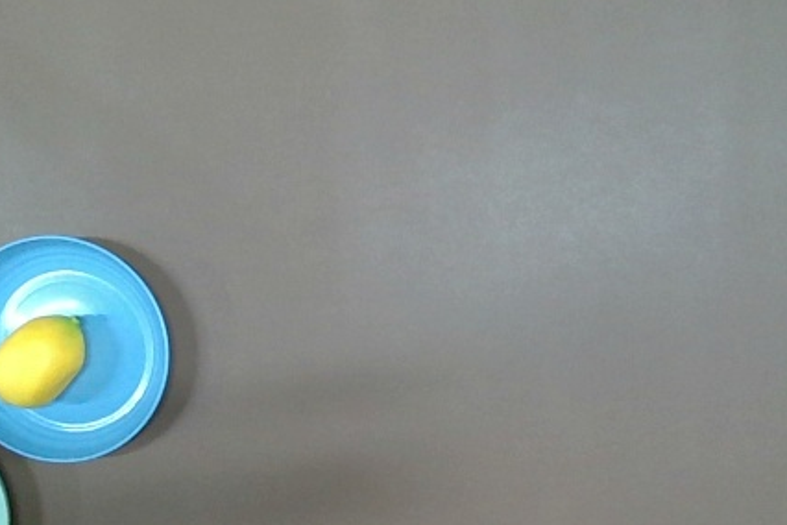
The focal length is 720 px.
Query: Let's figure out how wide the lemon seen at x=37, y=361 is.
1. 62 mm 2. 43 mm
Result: 1.
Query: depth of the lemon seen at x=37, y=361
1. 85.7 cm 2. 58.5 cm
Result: 2.
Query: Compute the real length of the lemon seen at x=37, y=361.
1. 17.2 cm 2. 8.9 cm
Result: 2.
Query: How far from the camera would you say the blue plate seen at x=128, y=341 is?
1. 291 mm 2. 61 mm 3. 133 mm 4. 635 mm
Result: 4.
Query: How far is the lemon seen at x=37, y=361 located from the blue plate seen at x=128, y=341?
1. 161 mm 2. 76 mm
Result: 2.
